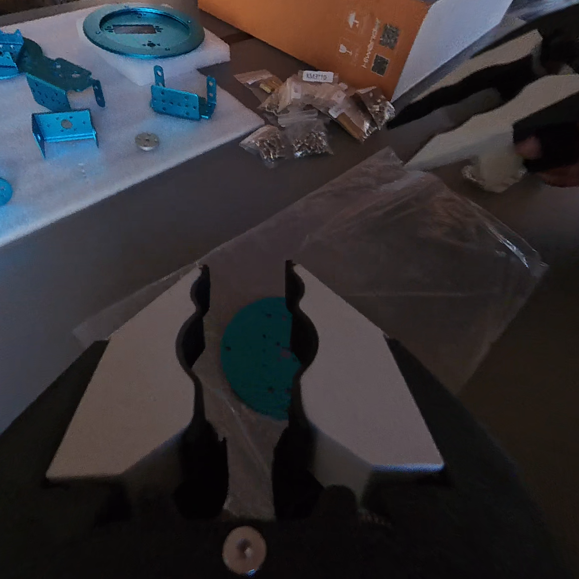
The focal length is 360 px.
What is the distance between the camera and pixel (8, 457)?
5.9 centimeters
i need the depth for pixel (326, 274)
26.1 centimeters
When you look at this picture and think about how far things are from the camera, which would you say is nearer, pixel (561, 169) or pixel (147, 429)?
Pixel (147, 429)
